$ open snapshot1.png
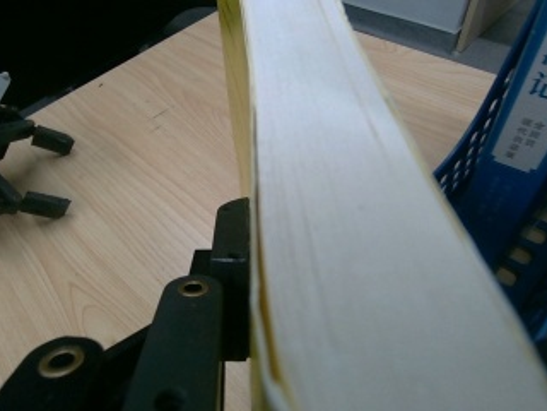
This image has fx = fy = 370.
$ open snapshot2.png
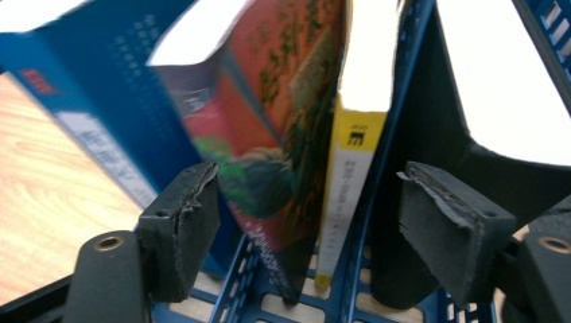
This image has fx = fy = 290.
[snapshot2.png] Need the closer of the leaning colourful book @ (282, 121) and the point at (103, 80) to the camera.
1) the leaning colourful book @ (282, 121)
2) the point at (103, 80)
2)
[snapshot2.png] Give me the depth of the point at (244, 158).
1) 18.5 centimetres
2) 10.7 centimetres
2)
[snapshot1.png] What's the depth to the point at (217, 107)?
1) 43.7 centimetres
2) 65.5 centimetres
1)
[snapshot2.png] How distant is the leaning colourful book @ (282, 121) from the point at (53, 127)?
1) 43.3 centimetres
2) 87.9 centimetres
1)
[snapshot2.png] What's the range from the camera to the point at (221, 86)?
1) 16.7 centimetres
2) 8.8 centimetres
2)
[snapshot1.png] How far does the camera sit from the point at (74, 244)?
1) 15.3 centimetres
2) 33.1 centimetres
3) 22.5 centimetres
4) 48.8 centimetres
2)
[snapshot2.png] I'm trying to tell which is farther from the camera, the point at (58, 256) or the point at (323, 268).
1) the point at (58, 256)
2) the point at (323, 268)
1)
